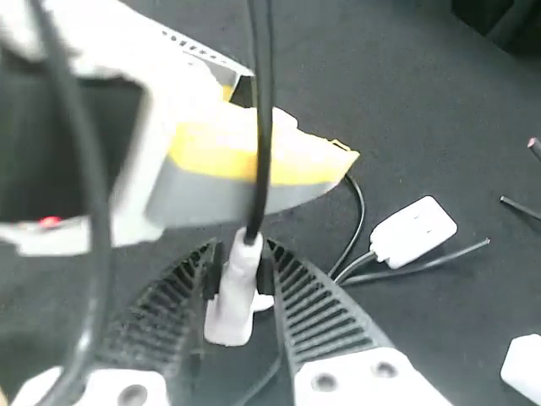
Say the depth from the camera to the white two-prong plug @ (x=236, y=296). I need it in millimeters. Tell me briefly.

About 119 millimeters from the camera.

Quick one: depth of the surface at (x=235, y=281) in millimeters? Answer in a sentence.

The camera is 117 millimeters from the surface at (x=235, y=281).

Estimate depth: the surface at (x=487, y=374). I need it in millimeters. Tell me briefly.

Depth: 228 millimeters.

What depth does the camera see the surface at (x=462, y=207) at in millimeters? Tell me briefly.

About 285 millimeters from the camera.

